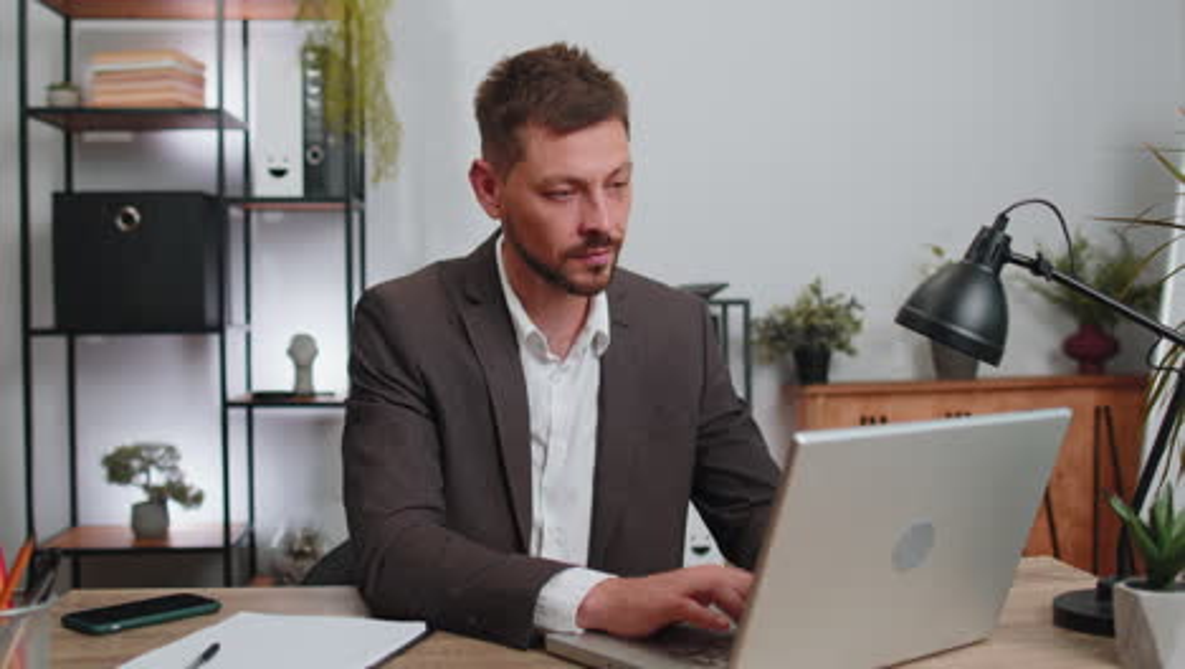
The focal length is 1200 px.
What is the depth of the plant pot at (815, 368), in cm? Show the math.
Edge pixels: (812, 346), (812, 384)
Actual size ≈ 11.4 cm
Size in pixels = 384 - 346 = 38 px
Depth = focal length × actual size / size in pixels = 1200 × 11.4 / 38 = 360.0 cm
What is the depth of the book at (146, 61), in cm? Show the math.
Edge pixels: (90, 59), (204, 64)
Actual size ≈ 30.9 cm
Size in pixels = √((204 - 90)² + (64 - 59)²) = 114 px
Depth = focal length × actual size / size in pixels = 1200 × 30.9 / 114 = 325.3 cm
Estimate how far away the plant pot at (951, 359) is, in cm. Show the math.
Edge pixels: (931, 357), (978, 374)
Actual size ≈ 15.1 cm
Size in pixels = √((978 - 931)² + (374 - 357)²) = 50 px
Depth = focal length × actual size / size in pixels = 1200 × 15.1 / 50 = 362.4 cm
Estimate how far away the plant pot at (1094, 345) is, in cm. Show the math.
Edge pixels: (1069, 333), (1104, 371)
Actual size ≈ 16.2 cm
Size in pixels = √((1104 - 1069)² + (371 - 333)²) = 52 px
Depth = focal length × actual size / size in pixels = 1200 × 16.2 / 52 = 373.8 cm
